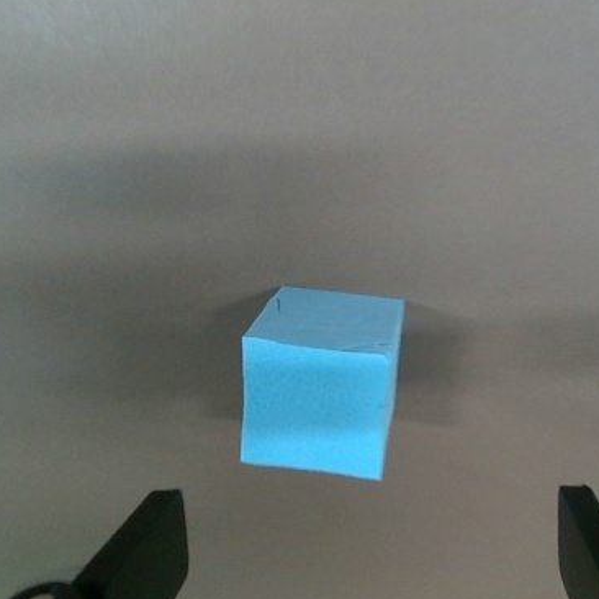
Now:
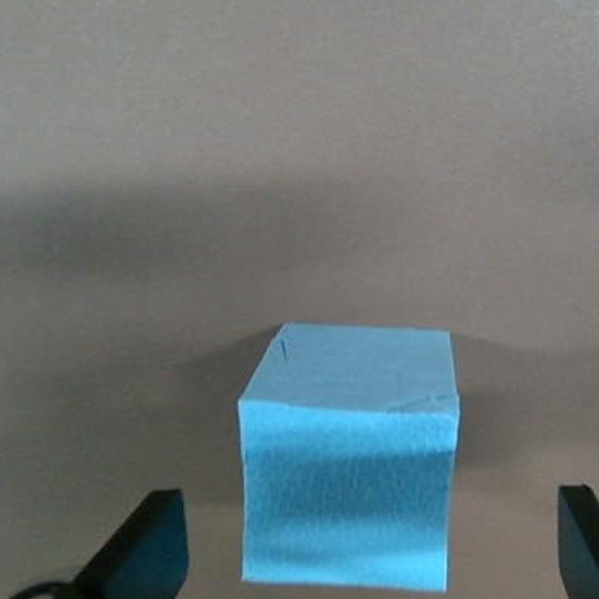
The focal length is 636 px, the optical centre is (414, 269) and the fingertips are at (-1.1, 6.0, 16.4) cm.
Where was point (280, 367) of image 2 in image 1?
[274, 316]
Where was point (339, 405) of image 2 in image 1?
[311, 344]
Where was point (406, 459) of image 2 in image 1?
[354, 384]
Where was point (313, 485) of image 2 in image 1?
[291, 398]
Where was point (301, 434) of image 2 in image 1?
[283, 363]
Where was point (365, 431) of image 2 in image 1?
[326, 363]
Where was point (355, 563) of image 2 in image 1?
[319, 455]
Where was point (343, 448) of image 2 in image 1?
[311, 374]
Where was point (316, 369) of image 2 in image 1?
[299, 319]
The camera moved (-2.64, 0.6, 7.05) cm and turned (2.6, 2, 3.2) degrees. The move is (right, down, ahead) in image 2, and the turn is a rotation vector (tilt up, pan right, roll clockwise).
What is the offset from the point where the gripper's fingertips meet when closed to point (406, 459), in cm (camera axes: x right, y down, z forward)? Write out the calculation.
Match in image 1: (354, 384)
Lens distortion: small
Corrected for the turn = (354, 384) rotated by (-2.6, -2, -3.2) degrees = (338, 418)
Shift in x = 338 - 406 = -68 px
Pixels from centre = 338 - 414 = -76 px
Depth = (focal length * move right - pixels from centre * move ahead) / shift = (636 * (-2.64) - (-76) * 7.05) / (-68) = (-1679.04 - (-535.8)) / (-68) = -1143.24 / (-68) = 16.8 cm
Right of the camera = (x - centre x) * depth / focal length = (406 - 414) * 16.8 / 636 = -0.2 cm
Down from the camera = (y - centre y) * depth / focal length = (459 - 269) * 16.8 / 636 = 5.0 cm
Offset = (right, down, depth) - fingertips = (-0.2, 5.0, 16.8) - (-1.1, 6.0, 16.4) = (0.9, -1.0, 0.4) cm
Would the fingertips close on that exact spot? maybe
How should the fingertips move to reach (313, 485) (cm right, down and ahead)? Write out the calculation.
Match in image 1: (291, 398)
Lens distortion: small
Corrected for the turn = (291, 398) rotated by (-2.6, -2, -3.2) degrees = (275, 437)
Shift in y = 437 - 485 = -48 px
Pixels from centre = 437 - 269 = 168 px
Depth = (focal length * move down - pixels from centre * move ahead) / shift = (636 * 0.6 - 168 * 7.05) / (-48) = (381.6 - 1184.4) / (-48) = -802.8 / (-48) = 16.7 cm
Right of the camera = (x - centre x) * depth / focal length = (313 - 414) * 16.7 / 636 = -2.7 cm
Down from the camera = (y - centre y) * depth / focal length = (485 - 269) * 16.7 / 636 = 5.7 cm
Offset = (right, down, depth) - fingertips = (-2.7, 5.7, 16.7) - (-1.1, 6.0, 16.4) = (-1.6, -0.3, 0.3) cm
Would the fingertips close on that exact spot? yes
